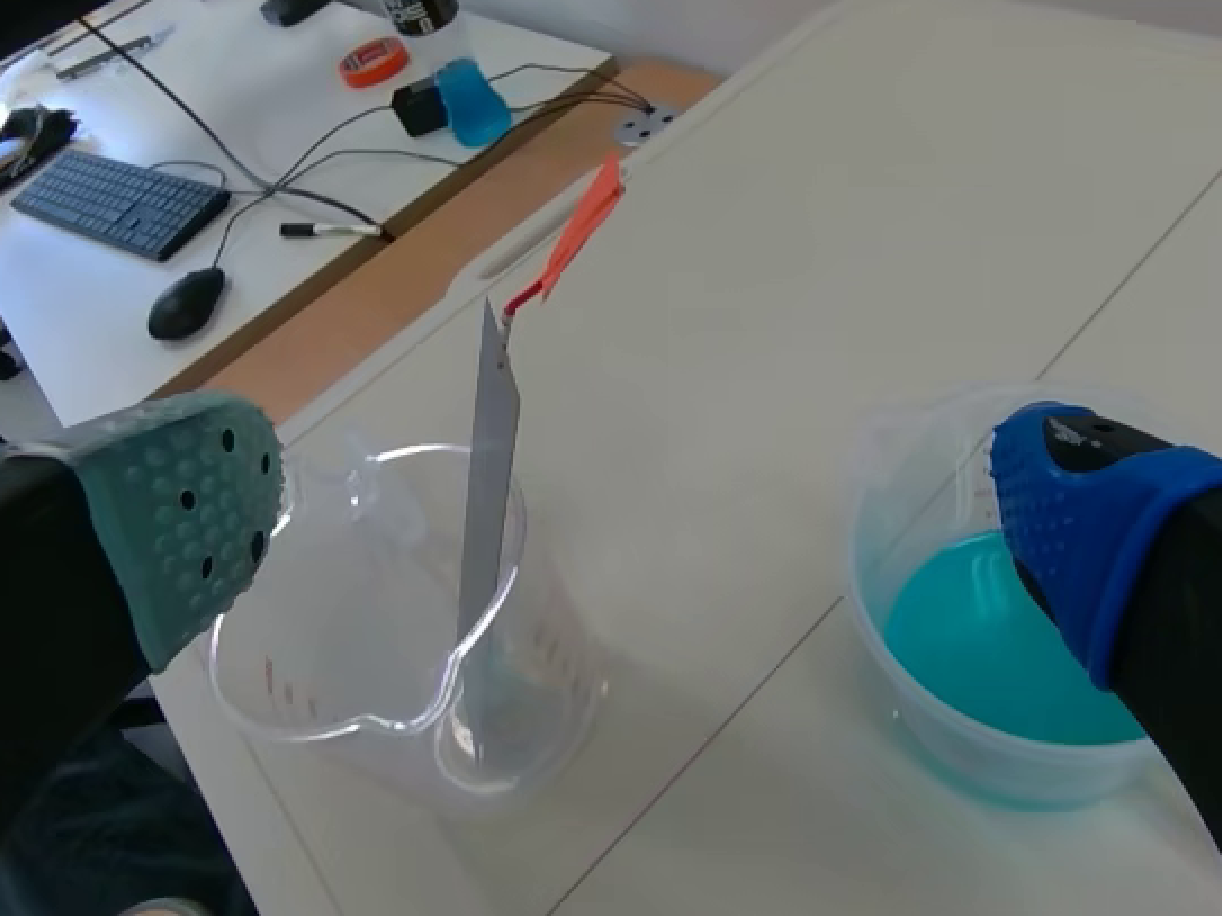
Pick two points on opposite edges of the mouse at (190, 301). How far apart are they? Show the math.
Real span ≈ 9.6 cm
Edges: (155, 337), (222, 270)
Span in pixels = √((222 − 155)² + (337 − 270)²) = 95 px
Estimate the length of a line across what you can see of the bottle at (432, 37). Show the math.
Real span ≈ 6.0 cm
Edges: (410, 49), (462, 22)
Span in pixels = √((462 − 410)² + (49 − 22)²) = 59 px
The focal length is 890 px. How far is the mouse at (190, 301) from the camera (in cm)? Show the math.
Depth = focal length × real span ÷ span in pixels = 890 × 9.6 ÷ 95 = 89.9 cm
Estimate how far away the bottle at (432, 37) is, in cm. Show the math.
Depth = focal length × real span ÷ span in pixels = 890 × 6.0 ÷ 59 = 90.5 cm
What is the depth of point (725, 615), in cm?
31.0
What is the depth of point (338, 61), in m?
1.215
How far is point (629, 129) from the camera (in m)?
0.932
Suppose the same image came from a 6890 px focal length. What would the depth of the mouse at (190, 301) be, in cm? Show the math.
Depth = focal length × real span ÷ span in pixels = 6890 × 9.6 ÷ 95 = 696.3 cm
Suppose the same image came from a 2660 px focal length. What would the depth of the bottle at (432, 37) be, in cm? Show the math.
Depth = focal length × real span ÷ span in pixels = 2660 × 6.0 ÷ 59 = 270.5 cm
